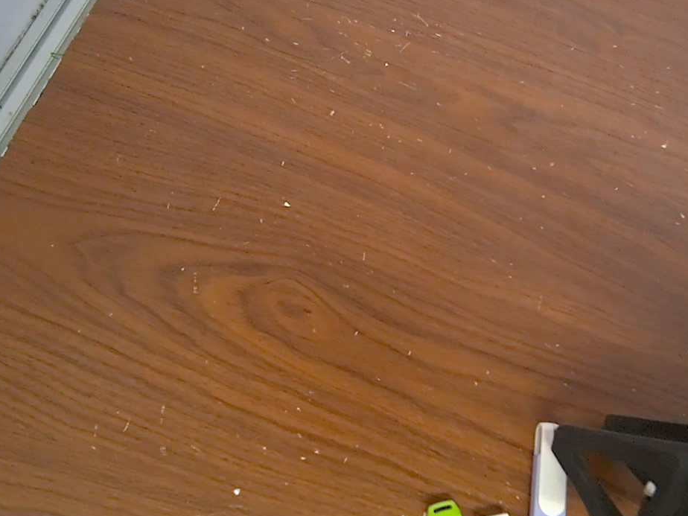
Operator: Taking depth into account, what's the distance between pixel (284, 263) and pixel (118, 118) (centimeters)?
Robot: 13.4 cm
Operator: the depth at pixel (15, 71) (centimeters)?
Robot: 34.4 cm
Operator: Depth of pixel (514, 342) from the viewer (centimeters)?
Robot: 29.4 cm
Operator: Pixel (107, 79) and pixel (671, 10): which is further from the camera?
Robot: pixel (671, 10)
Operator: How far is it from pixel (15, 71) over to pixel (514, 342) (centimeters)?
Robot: 35.4 cm
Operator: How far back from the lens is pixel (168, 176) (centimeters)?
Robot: 31.1 cm
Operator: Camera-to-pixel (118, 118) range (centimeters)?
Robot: 32.3 cm
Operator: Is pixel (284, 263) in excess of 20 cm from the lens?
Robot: yep
